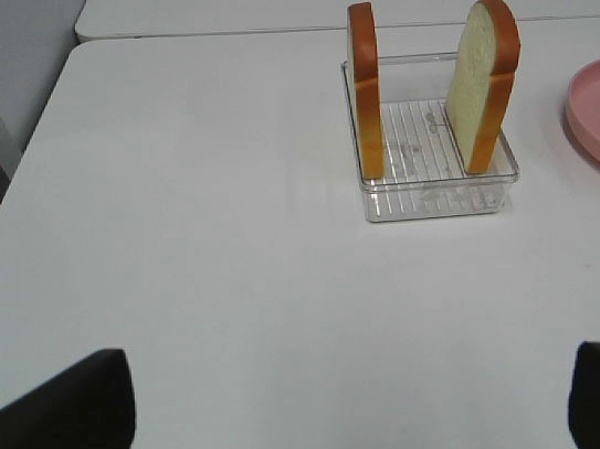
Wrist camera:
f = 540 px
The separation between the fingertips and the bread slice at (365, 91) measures 36 centimetres.
